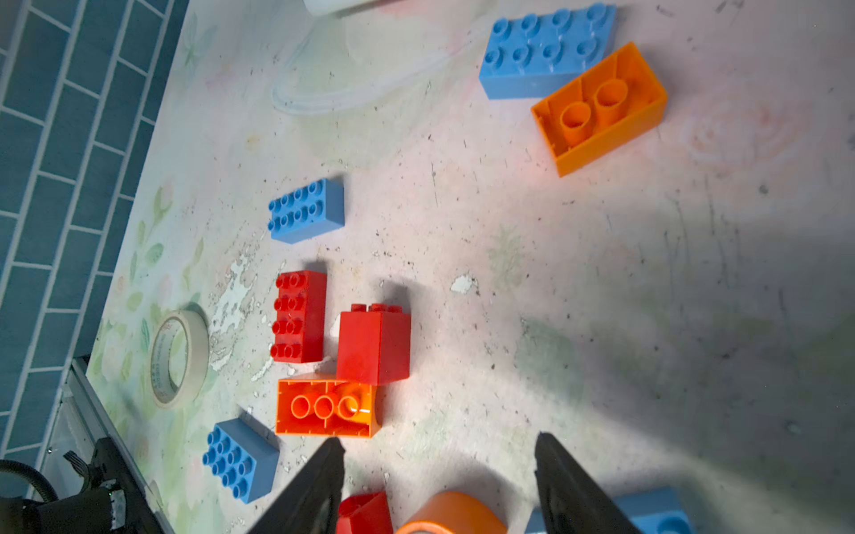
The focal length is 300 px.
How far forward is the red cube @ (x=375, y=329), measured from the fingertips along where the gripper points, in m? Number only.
0.078
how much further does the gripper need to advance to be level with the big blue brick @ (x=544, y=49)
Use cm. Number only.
12.5
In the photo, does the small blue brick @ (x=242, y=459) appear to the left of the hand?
Yes
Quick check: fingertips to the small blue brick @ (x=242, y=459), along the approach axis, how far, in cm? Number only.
8.6
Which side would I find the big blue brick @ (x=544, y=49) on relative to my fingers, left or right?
right
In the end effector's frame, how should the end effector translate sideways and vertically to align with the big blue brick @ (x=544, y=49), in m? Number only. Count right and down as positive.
(0.057, -0.117)
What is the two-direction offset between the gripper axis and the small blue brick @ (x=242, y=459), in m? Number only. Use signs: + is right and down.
(-0.149, 0.135)
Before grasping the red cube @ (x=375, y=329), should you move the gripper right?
No
